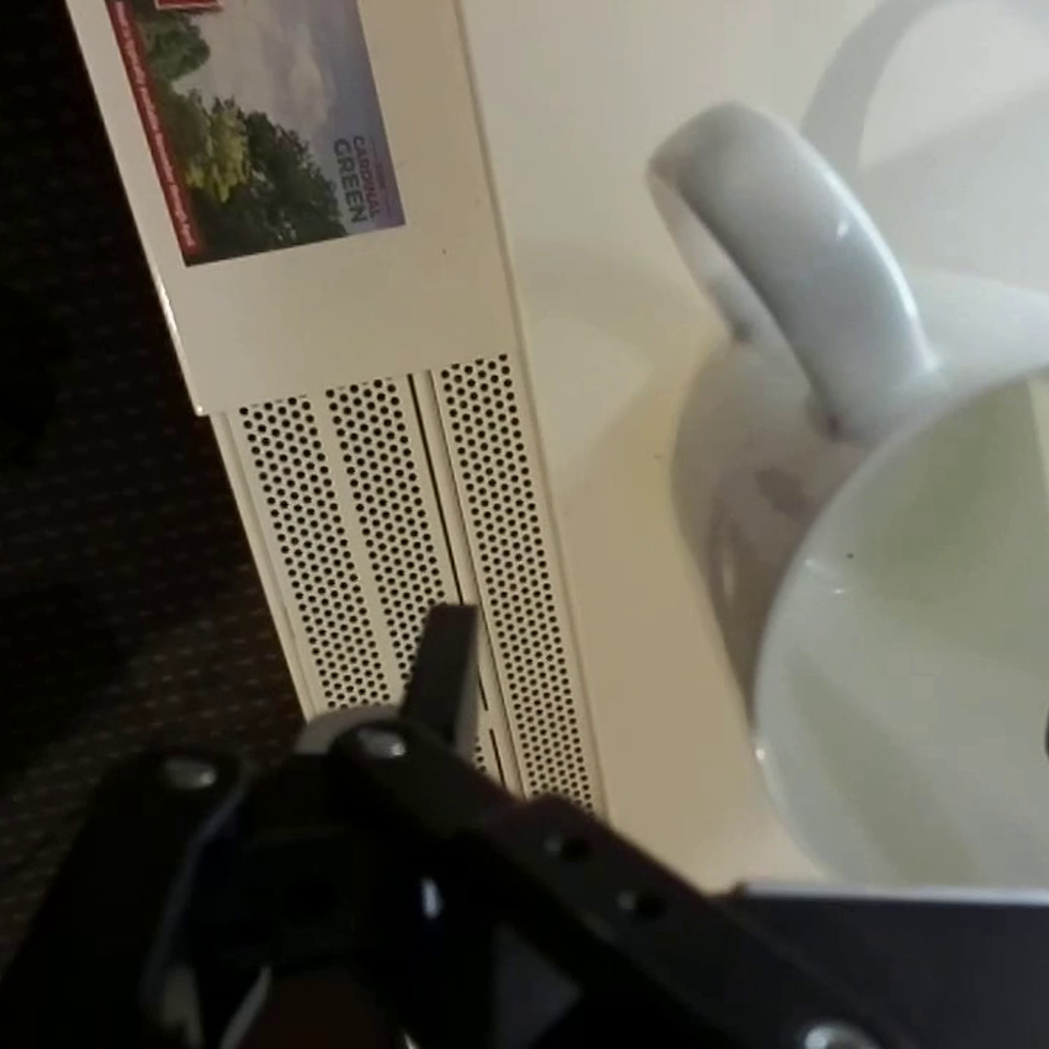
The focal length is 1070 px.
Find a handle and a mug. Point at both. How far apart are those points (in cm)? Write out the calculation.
Handle: pixel (768, 220), depth ≈ 13.6 cm
Mug: pixel (995, 468), depth ≈ 22.8 cm
Offset across the image ≈ 7.0 cm
Depth offset = 22.8 - 13.6 = 9.2 cm
Total distance = √(offset across the image² + depth offset²) = √(7.0² + 9.2²) = 11.6 cm
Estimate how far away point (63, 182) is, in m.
0.925
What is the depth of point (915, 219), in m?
0.221
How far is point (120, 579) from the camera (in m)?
1.080
